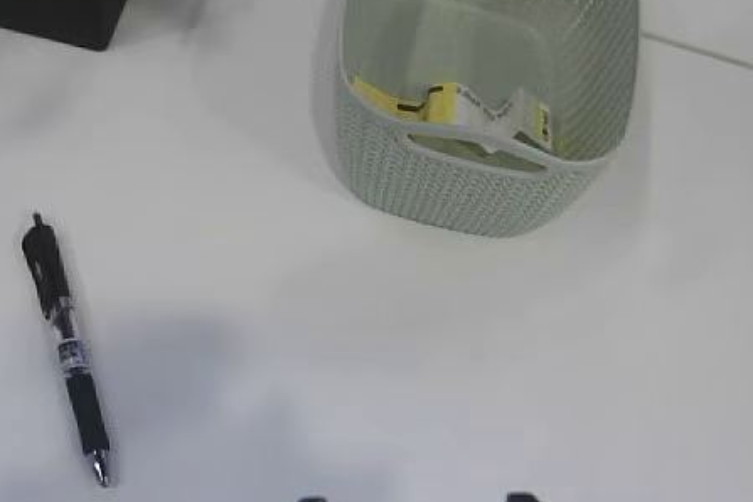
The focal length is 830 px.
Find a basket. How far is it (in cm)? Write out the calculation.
Pixel: (485, 177)
Edges: (331, 106), (630, 106)
Size in pixels = 630 − 331 = 299 px
Real size ≈ 15.3 cm
Depth = focal length × real size ÷ size in pixels = 830 × 15.3 ÷ 299 = 42.5 cm
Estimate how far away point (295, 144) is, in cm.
47.6
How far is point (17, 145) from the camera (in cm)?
44.1
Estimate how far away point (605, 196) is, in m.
0.506
